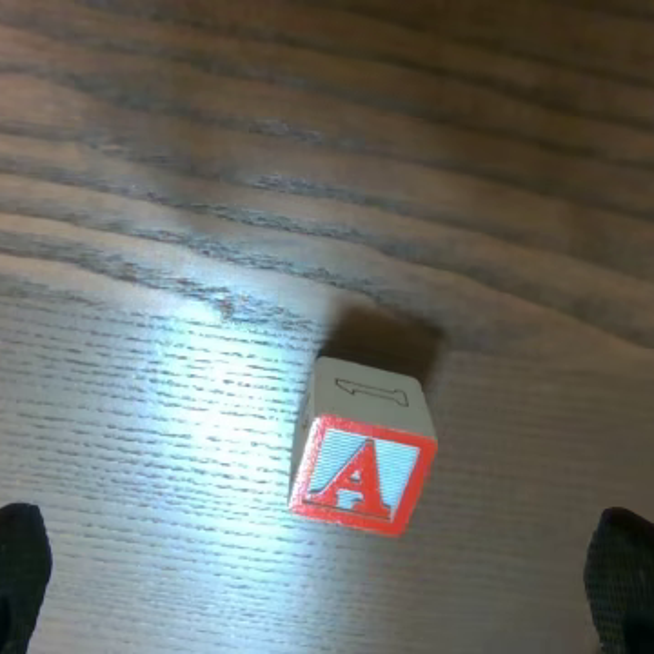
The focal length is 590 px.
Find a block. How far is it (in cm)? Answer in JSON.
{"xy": [366, 433], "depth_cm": 13.4}
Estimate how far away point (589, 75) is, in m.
0.132
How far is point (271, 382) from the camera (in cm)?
16.4
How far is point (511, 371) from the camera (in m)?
0.161
